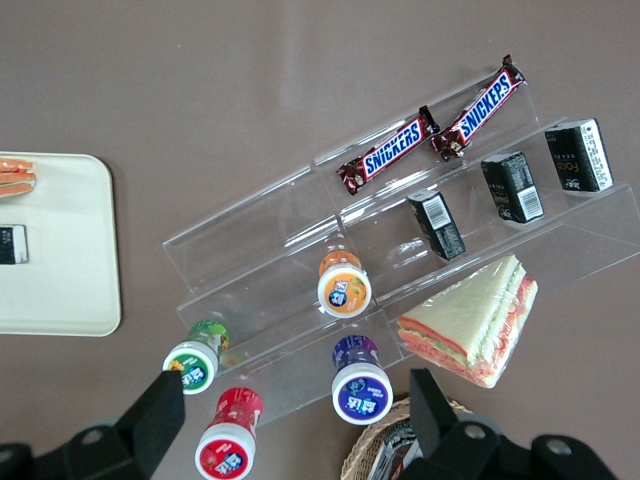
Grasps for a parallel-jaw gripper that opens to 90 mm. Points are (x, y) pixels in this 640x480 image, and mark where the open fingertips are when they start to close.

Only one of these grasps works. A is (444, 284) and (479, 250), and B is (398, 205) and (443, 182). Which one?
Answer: B

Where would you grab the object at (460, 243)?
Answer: [[411, 232], [454, 212]]

